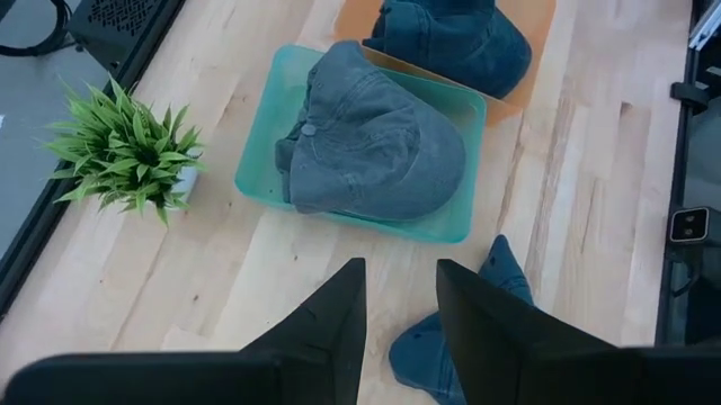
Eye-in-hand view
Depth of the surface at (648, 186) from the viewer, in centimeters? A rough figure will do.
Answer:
Approx. 51 cm
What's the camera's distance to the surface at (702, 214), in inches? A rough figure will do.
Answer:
Approx. 18 in
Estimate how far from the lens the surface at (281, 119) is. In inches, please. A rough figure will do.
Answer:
Approx. 17 in
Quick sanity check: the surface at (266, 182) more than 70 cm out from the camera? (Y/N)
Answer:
N
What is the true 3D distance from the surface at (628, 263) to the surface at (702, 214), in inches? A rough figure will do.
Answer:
Approx. 4 in
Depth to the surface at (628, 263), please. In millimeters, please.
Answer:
Approx. 475 mm
